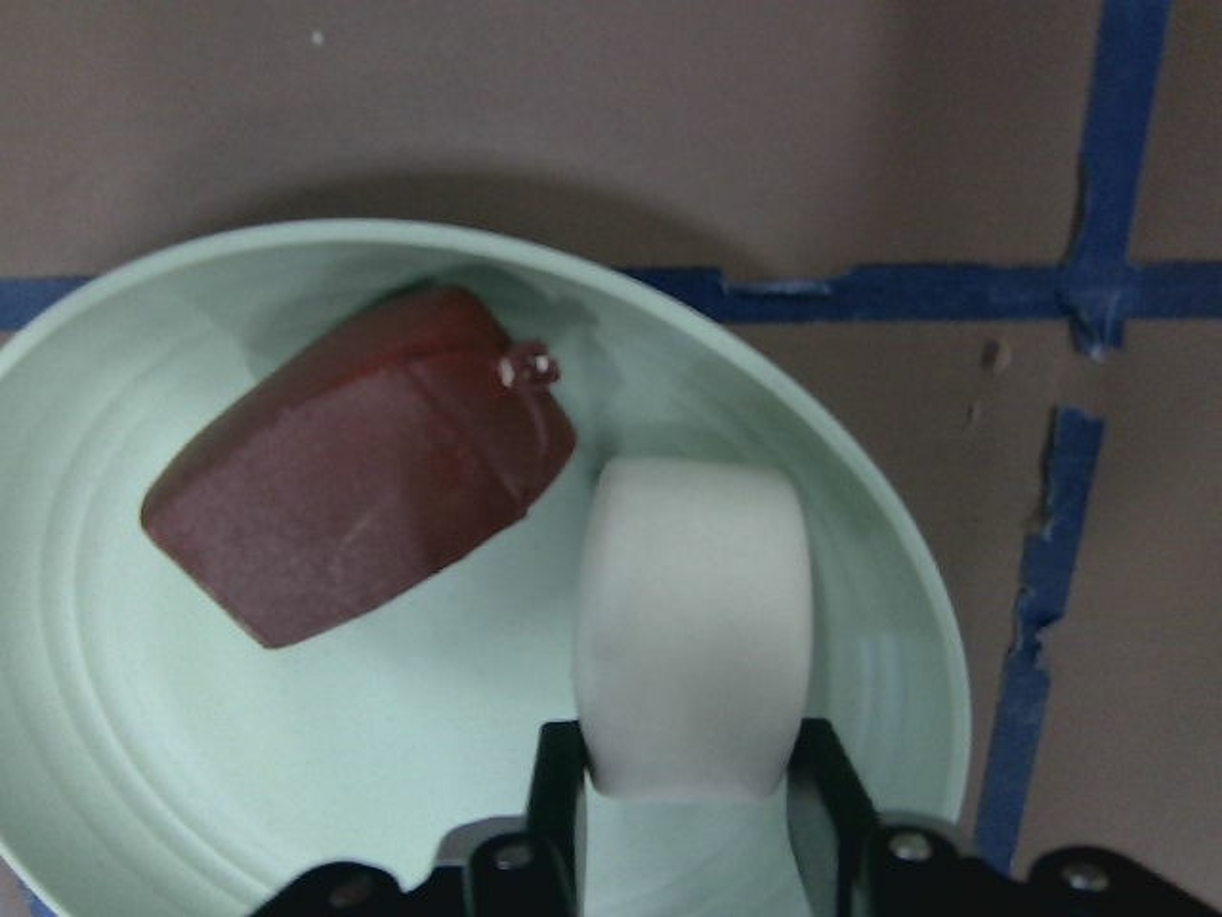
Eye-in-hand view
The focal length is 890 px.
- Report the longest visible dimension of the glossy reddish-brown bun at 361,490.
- 6.2 cm.
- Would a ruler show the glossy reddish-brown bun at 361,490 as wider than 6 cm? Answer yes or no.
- No.
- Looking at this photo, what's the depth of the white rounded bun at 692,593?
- 13.3 cm.
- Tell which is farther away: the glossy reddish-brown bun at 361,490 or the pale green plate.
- The pale green plate.
